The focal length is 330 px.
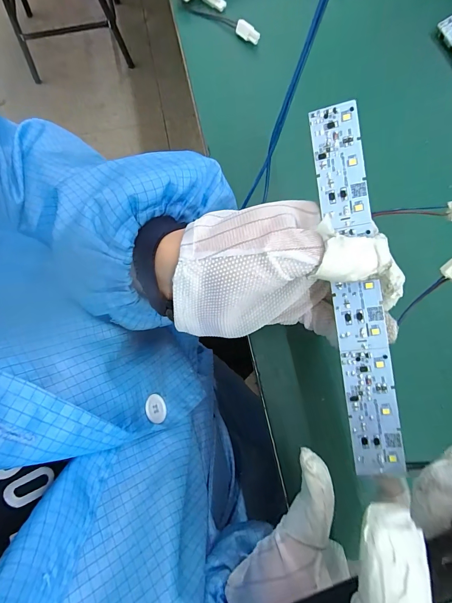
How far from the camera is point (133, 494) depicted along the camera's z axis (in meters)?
0.19

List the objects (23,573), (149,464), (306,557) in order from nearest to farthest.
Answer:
1. (23,573)
2. (306,557)
3. (149,464)

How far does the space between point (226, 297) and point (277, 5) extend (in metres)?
0.34

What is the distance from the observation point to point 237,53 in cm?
33.0

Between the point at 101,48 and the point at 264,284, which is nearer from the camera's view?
the point at 264,284

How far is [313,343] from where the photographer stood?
237 millimetres

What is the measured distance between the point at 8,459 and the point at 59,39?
166.8 cm

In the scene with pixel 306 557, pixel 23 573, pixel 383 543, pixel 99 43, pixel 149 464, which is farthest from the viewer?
pixel 99 43

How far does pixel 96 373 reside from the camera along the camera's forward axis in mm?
191

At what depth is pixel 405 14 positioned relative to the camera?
33.5 centimetres

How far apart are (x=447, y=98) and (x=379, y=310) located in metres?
0.27

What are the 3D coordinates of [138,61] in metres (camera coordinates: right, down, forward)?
(-0.394, -1.082, 1.490)

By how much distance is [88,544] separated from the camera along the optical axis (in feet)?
0.55

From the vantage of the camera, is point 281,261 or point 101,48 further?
point 101,48

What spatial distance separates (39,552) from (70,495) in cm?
2.6

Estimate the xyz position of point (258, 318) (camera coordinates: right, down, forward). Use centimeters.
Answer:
(1.9, 1.0, 19.9)

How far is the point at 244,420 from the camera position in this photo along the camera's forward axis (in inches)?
16.16

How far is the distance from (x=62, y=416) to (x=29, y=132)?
0.782 feet

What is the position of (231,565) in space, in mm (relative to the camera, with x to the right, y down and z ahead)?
(3, 159, 200)

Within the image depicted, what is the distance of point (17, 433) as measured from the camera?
0.14 meters

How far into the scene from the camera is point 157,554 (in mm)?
169

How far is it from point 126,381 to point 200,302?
0.07 m
